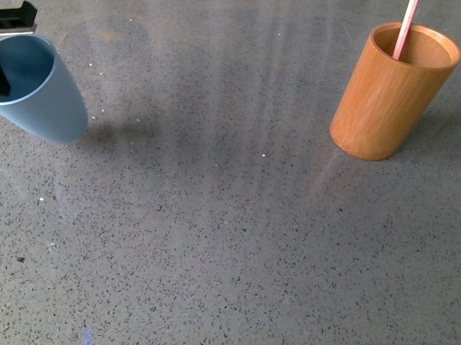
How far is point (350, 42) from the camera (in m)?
0.55
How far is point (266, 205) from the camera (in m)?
0.34
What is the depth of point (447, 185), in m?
0.37
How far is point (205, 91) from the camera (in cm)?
46.0
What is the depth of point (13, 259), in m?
0.30
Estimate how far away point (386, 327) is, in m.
0.27
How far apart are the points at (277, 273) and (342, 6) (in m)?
0.55
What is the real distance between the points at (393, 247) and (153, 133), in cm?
29.0
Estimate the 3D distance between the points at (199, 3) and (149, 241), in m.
0.49
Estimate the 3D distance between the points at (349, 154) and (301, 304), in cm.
19.3
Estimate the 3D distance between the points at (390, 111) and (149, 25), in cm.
41.3
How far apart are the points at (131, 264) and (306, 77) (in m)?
0.36
